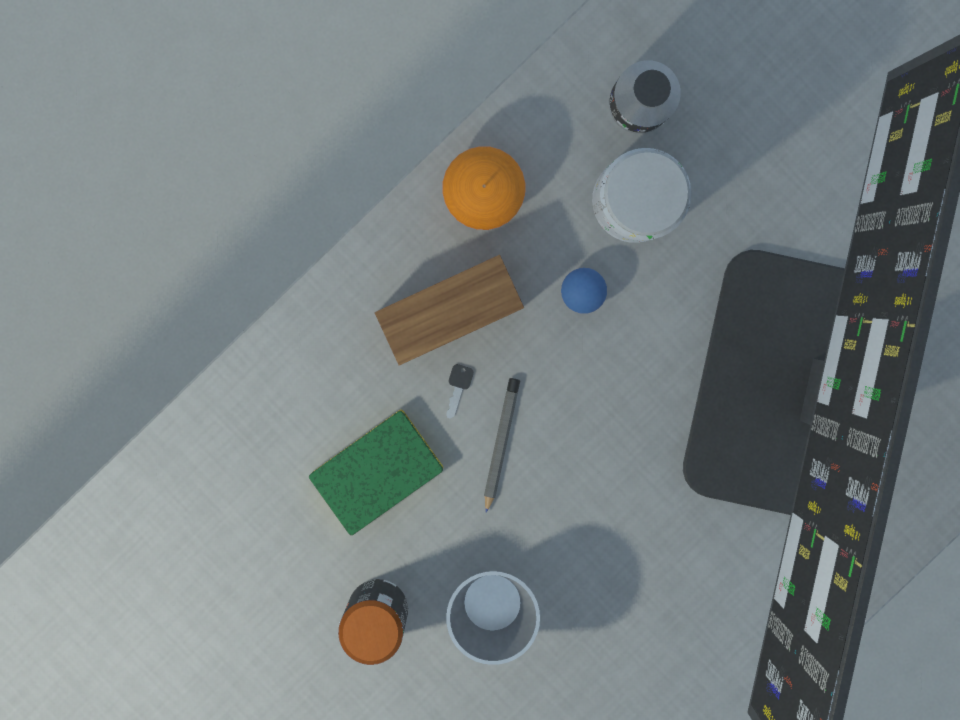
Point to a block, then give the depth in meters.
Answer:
[449, 310], 1.788 meters

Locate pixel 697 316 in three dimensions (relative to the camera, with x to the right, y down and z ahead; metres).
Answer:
(0.190, -0.038, 1.849)

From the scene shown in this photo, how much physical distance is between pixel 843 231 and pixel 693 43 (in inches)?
8.25

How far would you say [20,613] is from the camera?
73.12 inches

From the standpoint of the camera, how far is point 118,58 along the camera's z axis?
2.60 m

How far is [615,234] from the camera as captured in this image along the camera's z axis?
1792mm

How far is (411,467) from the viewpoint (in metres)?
1.83

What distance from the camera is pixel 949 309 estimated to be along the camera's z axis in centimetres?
184.9

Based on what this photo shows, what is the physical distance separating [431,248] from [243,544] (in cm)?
30.7

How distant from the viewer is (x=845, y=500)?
1.51 metres

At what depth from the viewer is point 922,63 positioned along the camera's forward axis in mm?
1574

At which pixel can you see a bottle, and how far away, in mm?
[644,97], 1707 mm

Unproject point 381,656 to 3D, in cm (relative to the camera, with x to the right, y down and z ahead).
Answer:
(-8.0, 24.1, 172.4)

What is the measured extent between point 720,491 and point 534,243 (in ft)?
0.89

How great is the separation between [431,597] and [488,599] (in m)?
0.05

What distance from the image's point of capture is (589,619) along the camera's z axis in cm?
185.8

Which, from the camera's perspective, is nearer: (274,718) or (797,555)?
(797,555)

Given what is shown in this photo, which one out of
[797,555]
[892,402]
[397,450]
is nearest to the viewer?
[892,402]

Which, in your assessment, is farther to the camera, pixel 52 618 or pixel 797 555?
pixel 52 618
